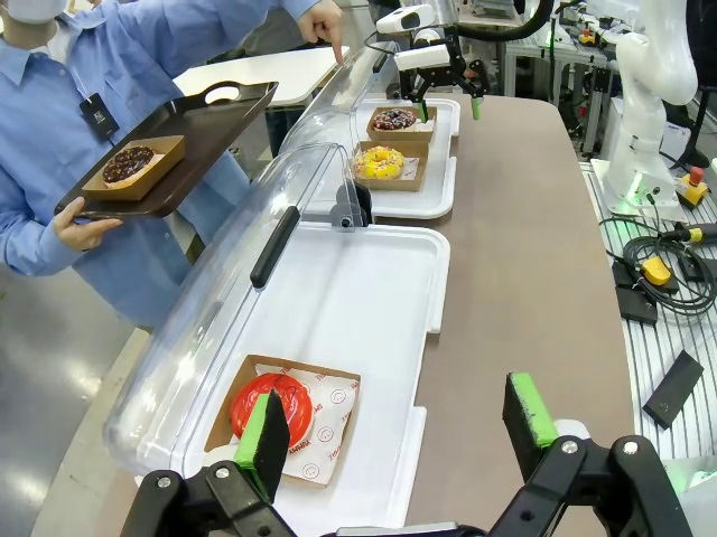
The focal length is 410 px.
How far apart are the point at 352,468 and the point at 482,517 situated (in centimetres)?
14.4

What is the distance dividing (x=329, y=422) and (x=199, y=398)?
168 millimetres

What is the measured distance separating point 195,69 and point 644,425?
6.698ft

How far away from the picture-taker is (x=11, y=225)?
467 mm

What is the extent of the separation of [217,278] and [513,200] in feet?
1.673

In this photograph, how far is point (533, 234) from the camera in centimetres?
59.6

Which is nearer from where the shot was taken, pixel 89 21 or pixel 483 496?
pixel 483 496

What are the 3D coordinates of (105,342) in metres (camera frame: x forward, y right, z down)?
(1.659, -1.195, 0.327)

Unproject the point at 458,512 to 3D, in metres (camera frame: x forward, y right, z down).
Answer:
(0.347, 0.100, 0.237)

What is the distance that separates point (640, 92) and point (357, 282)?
0.754 m

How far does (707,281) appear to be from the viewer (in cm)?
62.3

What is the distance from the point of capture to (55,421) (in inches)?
53.89

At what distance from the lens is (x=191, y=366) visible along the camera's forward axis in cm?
30.9

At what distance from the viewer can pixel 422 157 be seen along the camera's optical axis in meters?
0.758

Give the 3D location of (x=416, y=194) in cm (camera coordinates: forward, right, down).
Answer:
(68.4, 10.0, -13.7)

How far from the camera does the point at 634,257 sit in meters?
0.703

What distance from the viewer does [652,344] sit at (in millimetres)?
585

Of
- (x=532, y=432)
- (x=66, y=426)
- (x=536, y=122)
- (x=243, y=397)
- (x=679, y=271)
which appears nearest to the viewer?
(x=532, y=432)

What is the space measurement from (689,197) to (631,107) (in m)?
0.305

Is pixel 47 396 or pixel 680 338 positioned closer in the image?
pixel 680 338

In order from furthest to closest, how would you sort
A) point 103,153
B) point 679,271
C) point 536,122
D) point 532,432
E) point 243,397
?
1. point 536,122
2. point 679,271
3. point 103,153
4. point 243,397
5. point 532,432

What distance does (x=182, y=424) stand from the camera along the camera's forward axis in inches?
11.04

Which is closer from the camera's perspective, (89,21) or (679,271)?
(89,21)
